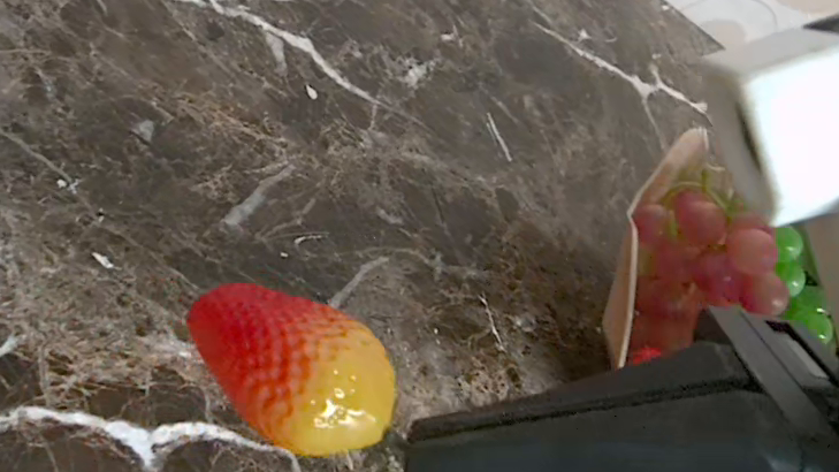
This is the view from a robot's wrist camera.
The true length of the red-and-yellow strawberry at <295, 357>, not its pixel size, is 2.1 in.
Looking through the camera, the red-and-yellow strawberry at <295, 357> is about 7.3 in away.
